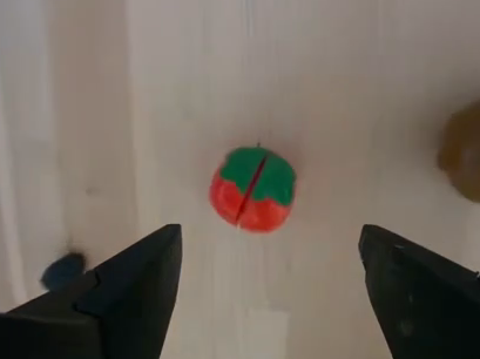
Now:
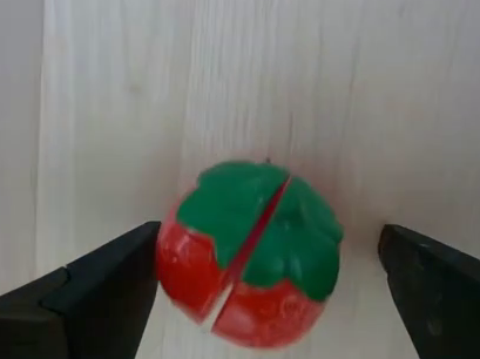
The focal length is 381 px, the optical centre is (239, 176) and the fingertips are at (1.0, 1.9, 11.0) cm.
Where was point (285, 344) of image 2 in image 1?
[276, 229]
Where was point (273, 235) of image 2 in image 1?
[262, 182]
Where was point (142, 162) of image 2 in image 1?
[193, 151]
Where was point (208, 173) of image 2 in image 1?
[229, 153]
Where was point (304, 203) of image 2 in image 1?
[276, 167]
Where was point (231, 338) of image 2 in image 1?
[251, 228]
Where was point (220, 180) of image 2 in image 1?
[236, 157]
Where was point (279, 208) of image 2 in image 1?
[264, 170]
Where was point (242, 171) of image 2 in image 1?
[246, 152]
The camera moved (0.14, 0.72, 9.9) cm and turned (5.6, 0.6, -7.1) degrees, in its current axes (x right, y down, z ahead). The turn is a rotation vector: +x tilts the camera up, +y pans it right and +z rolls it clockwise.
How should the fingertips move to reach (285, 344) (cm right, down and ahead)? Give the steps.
In image 1: (276, 229)
Lens distortion: small
With the camera's turn undone = (276, 229) rotated by (-5.6, -0.6, 7.1) degrees = (263, 271)
Disparity in y = 271 - 344 = -73 px
Pixels from centre = 271 - 176 = 95 px
Depth = (focal length * move down - pixels from centre * move ahead) / disparity = (381 * 0.72 - 95 * 9.9) / (-73) = (274.32 - 940.5) / (-73) = -666.18 / (-73) = 9.1 cm
Right of the camera = (x - centre x) * depth / focal length = (285 - 239) * 9.1 / 381 = 1.1 cm
Down from the camera = (y - centre y) * depth / focal length = (344 - 176) * 9.1 / 381 = 4.0 cm
From the fingertips = (right, down, depth) - fingertips = (1.1, 4.0, 9.1) - (1.0, 1.9, 11.0) = (0.1, 2.1, -1.9) cm
Would the fingertips close on that exact spot? maybe
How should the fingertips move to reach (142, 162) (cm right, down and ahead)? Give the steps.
In image 1: (193, 151)
Lens distortion: small
With the camera's turn undone = (193, 151) rotated by (-5.6, -0.6, 7.1) degrees = (190, 182)
Disparity in x = 190 - 142 = 48 px
Pixels from centre = 190 - 239 = -49 px
Depth = (focal length * move right - pixels from centre * move ahead) / disparity = (381 * 0.14 - (-49) * 9.9) / 48 = (53.34 - (-485.1)) / 48 = 538.44 / 48 = 11.2 cm
Right of the camera = (x - centre x) * depth / focal length = (142 - 239) * 11.2 / 381 = -2.9 cm
Down from the camera = (y - centre y) * depth / focal length = (162 - 176) * 11.2 / 381 = -0.4 cm
From the fingertips = (right, down, depth) - fingertips = (-2.9, -0.4, 11.2) - (1.0, 1.9, 11.0) = (-3.9, -2.3, 0.2) cm
Would the fingertips close on that exact spot? no
